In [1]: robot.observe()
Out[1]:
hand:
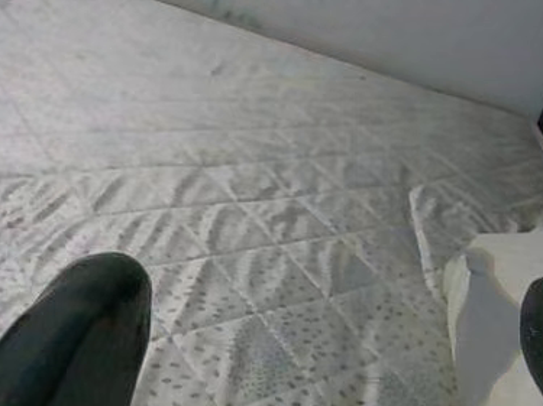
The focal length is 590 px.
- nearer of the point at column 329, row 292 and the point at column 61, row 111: the point at column 329, row 292
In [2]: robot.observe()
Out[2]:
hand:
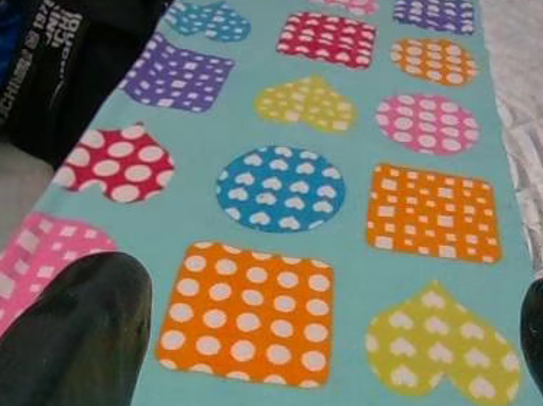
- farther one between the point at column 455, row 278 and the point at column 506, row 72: the point at column 506, row 72
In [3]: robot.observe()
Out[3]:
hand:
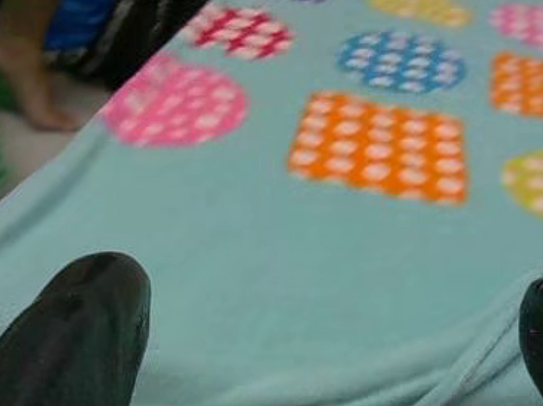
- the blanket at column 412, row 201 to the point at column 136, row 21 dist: 93.3 centimetres
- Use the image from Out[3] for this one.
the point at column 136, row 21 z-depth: 120.0 centimetres
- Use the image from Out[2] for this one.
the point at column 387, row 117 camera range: 73.1 centimetres
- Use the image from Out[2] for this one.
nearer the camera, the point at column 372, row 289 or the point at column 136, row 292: the point at column 136, row 292
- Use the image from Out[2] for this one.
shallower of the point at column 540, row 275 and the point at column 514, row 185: the point at column 540, row 275
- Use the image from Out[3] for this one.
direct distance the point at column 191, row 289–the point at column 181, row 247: 3.7 centimetres
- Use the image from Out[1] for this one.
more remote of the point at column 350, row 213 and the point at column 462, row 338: the point at column 350, row 213
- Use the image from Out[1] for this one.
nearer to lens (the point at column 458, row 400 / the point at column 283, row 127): the point at column 458, row 400
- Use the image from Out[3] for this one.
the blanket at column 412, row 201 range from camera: 41.5 centimetres
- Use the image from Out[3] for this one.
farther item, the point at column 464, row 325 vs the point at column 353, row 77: the point at column 353, row 77
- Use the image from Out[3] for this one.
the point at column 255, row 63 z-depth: 57.1 centimetres
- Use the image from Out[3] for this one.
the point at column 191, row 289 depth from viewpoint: 33.2 centimetres
